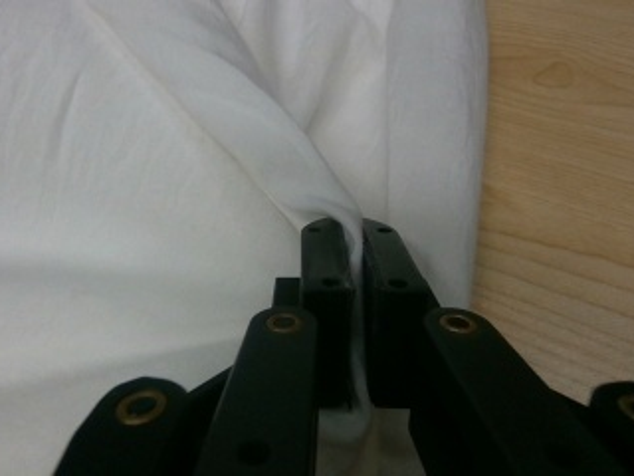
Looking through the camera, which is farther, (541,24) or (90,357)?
(541,24)

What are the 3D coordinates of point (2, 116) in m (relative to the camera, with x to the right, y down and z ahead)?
(-0.121, -0.047, 0.160)

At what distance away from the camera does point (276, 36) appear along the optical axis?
16.0 centimetres

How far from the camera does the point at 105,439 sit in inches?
1.99

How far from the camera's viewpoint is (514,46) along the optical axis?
0.16 m

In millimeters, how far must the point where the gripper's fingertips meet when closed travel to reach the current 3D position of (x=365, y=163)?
32

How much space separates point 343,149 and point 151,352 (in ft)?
0.26

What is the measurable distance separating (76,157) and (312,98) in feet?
0.28

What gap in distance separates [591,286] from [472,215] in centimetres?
3.7

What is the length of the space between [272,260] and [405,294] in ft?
0.15

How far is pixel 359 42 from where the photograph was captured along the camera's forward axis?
0.503ft

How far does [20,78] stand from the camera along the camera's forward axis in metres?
0.17

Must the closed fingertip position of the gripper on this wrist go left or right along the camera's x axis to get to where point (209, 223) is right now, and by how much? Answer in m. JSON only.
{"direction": "left", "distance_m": 0.036}

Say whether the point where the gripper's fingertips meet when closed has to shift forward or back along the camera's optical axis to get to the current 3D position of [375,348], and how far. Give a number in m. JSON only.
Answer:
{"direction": "back", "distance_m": 0.036}

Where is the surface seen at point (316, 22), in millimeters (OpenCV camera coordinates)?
(0, -79, 157)

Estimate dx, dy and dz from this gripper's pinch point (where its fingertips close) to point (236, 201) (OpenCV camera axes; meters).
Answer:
(-0.028, -0.017, 0.012)

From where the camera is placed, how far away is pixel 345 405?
0.261ft

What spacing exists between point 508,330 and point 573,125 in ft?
0.24

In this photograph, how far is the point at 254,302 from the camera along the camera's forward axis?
108 millimetres

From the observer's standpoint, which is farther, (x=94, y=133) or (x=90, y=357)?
(x=94, y=133)

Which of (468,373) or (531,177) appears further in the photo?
(531,177)

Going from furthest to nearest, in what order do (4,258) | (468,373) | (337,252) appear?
(4,258) > (337,252) > (468,373)

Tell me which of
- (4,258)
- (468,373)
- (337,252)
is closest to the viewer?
(468,373)

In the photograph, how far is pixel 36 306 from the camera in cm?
11.8

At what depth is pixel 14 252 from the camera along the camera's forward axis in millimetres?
127

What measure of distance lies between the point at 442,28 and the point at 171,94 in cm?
9.9

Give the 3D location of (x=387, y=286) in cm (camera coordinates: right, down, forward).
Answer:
(1.2, 0.8, 7.5)
